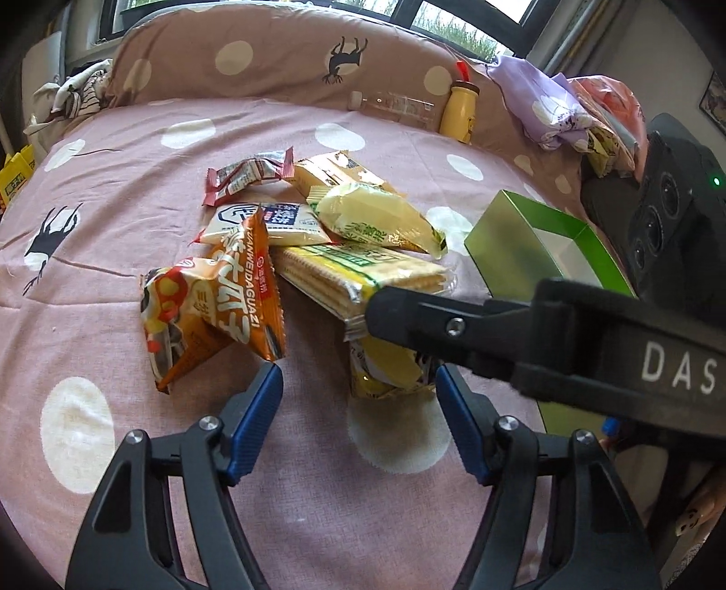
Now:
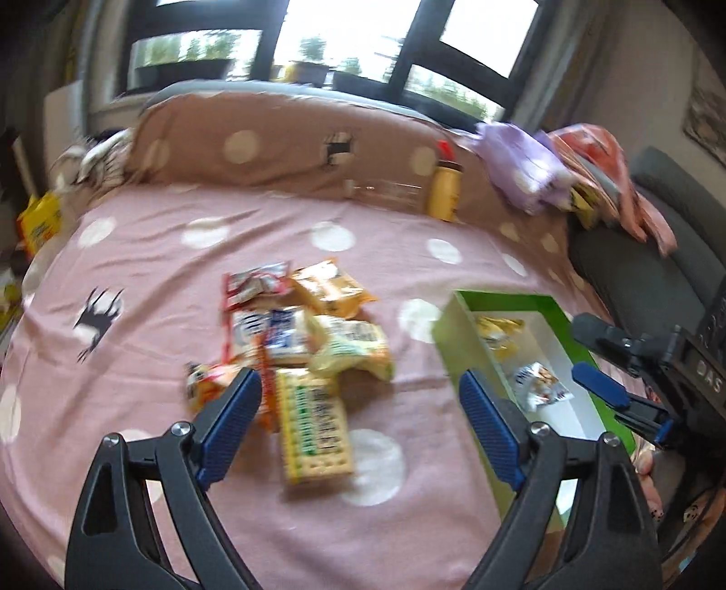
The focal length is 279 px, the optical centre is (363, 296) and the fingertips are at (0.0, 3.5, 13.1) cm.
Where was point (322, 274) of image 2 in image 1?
[334, 162]
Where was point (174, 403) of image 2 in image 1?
[128, 332]
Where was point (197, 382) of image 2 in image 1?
[152, 283]
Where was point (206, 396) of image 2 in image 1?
[166, 307]
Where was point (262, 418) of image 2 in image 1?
[254, 335]
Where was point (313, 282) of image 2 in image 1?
[323, 169]
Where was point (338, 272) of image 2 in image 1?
[352, 162]
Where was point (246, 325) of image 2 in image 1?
[233, 214]
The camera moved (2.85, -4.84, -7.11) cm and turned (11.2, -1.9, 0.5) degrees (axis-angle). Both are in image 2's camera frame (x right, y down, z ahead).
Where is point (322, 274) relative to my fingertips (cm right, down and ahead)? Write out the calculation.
Match in image 1: (334, 162)
Lens distortion: too large to triangulate
Estimated depth ~ 32.4 cm
Right of the camera = (x - centre x) * depth / focal length = (322 - 363) * 32.4 / 279 = -4.8 cm
Down from the camera = (y - centre y) * depth / focal length = (274 - 296) * 32.4 / 279 = -2.6 cm
Offset = (right, down, depth) - fingertips = (-4.8, -2.6, 32.4) - (0.0, 3.5, 13.1) = (-4.8, -6.1, 19.3) cm
Would closing now pinch that exact spot? no
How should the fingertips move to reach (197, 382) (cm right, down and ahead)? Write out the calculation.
Match in image 1: (152, 283)
Lens distortion: too large to triangulate
Estimated depth ~ 17.8 cm
Right of the camera ~ -12.7 cm
Down from the camera ~ 6.6 cm
Offset = (right, down, depth) - fingertips = (-12.7, 6.6, 17.8) - (0.0, 3.5, 13.1) = (-12.7, 3.1, 4.7) cm
Would closing now pinch that exact spot? no
